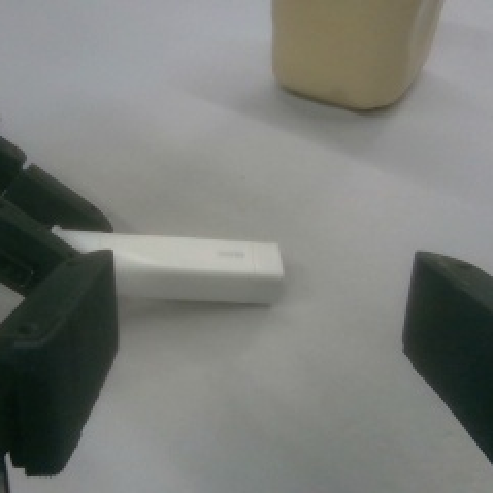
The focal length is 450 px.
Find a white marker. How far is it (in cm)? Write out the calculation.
Position in the image: (182, 269)
Endpoints: (166, 299), (170, 237)
Span in the image = √((170 - 166)² + (299 - 237)²) = 62 px
Actual span ≈ 2.5 cm
Distance = focal length · actual span / span in the image = 450 · 2.5 / 62 = 18.1 cm
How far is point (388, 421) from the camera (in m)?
0.154
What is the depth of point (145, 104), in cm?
29.8
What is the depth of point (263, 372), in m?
0.169
